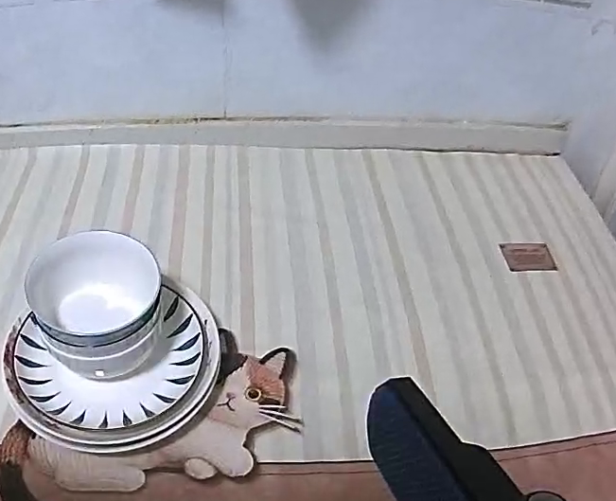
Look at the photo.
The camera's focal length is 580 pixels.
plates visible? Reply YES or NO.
YES
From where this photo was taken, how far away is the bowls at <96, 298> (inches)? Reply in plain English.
The depth is 19.3 inches.
